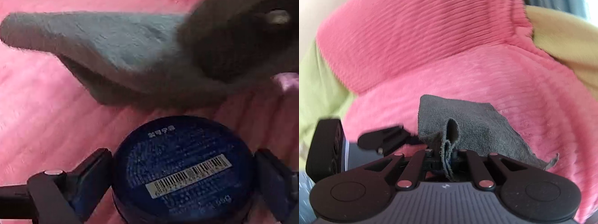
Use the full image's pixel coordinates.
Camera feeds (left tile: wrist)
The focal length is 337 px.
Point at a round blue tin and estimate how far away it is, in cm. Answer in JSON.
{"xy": [182, 177], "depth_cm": 12.4}
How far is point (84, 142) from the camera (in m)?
0.184
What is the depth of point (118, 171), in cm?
12.8
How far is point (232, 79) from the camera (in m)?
0.157
